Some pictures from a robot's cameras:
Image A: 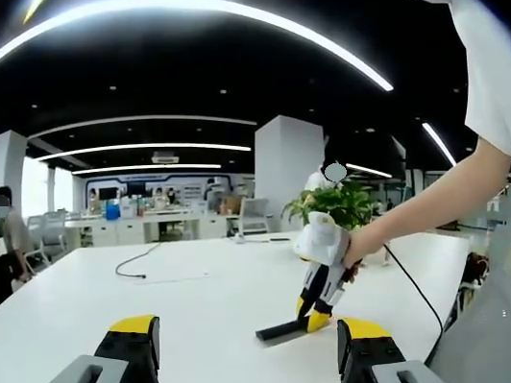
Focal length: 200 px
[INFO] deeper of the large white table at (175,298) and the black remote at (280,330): large white table
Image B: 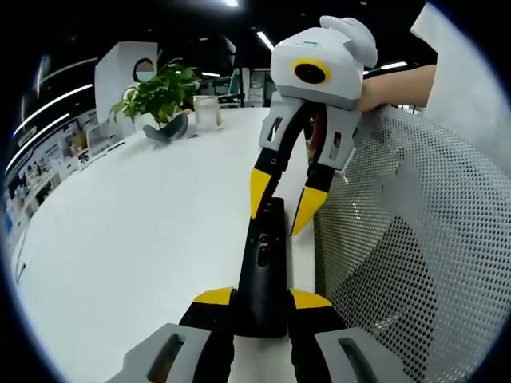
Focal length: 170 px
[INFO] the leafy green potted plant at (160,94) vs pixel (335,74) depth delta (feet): 1
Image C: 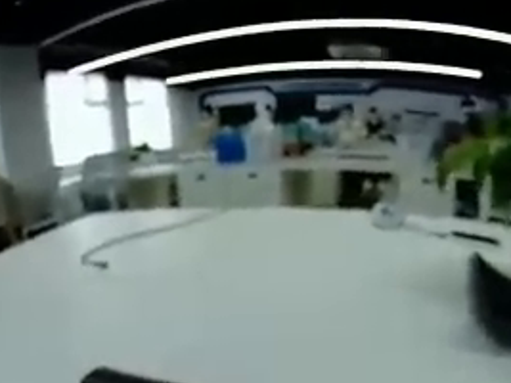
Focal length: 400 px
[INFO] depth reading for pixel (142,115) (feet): 19
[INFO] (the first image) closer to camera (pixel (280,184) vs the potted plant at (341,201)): potted plant at (341,201)
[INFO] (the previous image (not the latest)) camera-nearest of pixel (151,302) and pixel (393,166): pixel (151,302)
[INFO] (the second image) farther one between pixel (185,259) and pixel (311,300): pixel (185,259)
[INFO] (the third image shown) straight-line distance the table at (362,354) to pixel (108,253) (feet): 2
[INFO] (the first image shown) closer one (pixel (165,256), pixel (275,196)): pixel (165,256)
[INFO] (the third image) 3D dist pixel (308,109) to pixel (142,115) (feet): 8
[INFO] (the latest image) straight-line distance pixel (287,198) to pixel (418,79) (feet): 13
